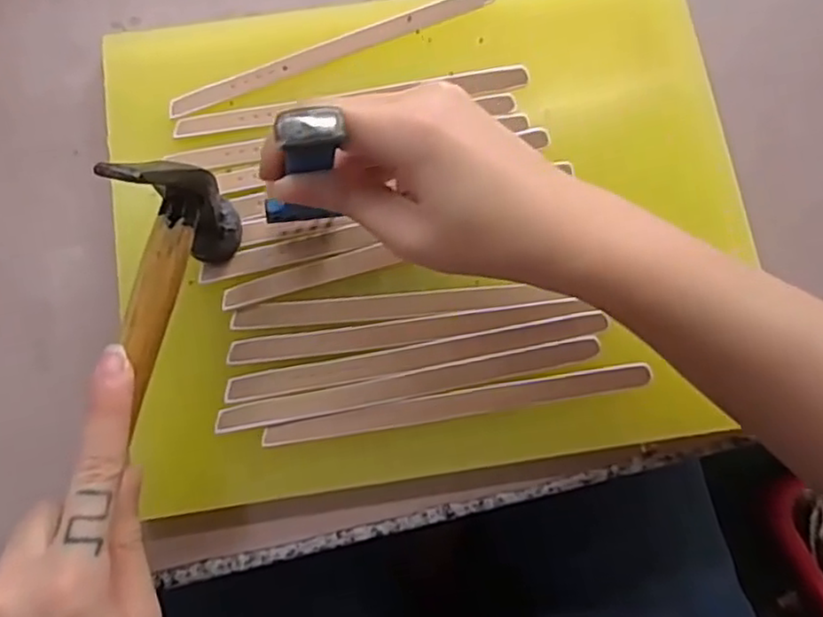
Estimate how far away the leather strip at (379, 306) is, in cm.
35.3
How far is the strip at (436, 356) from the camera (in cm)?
35.0
